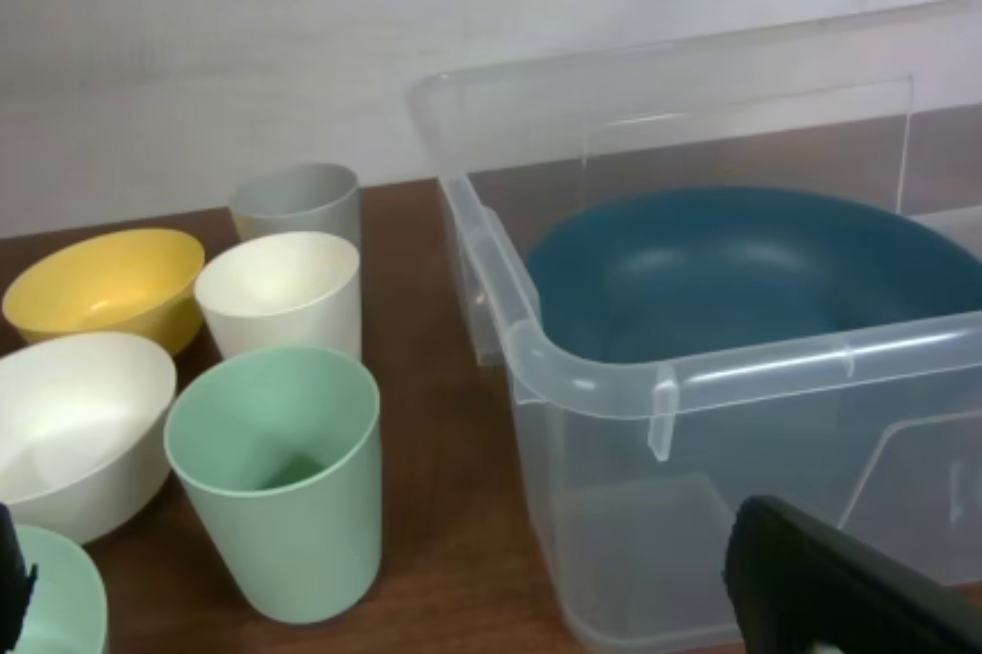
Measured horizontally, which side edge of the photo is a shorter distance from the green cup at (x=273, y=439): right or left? left
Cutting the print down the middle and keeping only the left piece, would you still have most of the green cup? yes
